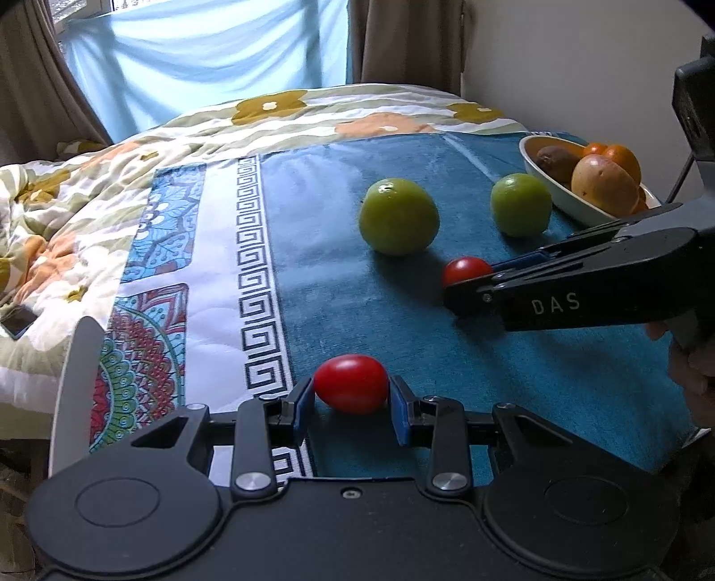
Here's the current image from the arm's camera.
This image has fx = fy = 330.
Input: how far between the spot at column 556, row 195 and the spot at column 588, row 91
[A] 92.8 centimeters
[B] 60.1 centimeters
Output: [A]
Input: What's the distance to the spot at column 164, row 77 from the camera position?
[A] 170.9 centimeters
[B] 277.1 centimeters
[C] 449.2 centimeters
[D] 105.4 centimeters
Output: [D]
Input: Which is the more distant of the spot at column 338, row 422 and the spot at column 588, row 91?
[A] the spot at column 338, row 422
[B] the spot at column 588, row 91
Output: [B]
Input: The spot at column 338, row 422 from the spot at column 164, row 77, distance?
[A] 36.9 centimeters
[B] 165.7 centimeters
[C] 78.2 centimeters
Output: [B]
